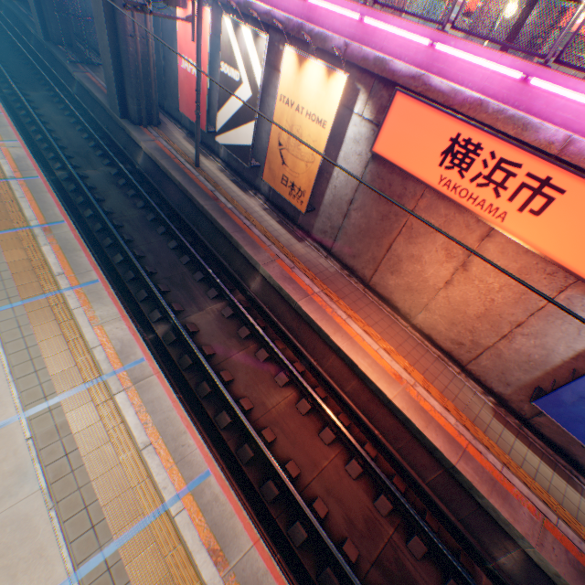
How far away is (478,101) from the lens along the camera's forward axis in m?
6.43

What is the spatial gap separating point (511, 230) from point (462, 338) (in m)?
3.45

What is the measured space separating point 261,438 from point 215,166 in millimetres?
12677

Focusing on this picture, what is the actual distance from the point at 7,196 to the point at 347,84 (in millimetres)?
11499

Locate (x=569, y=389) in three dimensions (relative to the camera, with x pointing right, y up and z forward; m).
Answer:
(6.31, -2.21, 6.65)

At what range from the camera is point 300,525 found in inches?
256

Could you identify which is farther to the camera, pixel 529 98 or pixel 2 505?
pixel 529 98

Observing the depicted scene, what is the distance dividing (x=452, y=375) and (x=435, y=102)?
7.62 meters

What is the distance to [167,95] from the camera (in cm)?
1656

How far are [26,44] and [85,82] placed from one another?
13.5 meters

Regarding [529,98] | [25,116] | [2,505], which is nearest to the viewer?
[2,505]

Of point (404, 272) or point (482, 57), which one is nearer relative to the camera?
point (482, 57)

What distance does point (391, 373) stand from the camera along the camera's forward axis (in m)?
8.61

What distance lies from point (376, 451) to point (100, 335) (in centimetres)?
792

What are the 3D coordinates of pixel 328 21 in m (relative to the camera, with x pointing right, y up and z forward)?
(1.08, 8.11, 8.75)

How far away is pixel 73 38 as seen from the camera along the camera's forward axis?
20547mm

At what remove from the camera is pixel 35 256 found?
8.34 m

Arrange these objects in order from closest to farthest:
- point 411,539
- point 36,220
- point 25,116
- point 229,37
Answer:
point 411,539
point 36,220
point 229,37
point 25,116

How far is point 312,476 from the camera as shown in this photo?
290 inches

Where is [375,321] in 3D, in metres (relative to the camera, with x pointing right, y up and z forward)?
(2.80, -0.98, 9.91)

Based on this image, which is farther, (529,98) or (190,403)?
(190,403)

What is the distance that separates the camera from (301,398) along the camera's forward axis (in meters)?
8.70

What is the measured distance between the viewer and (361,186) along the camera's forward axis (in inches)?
375
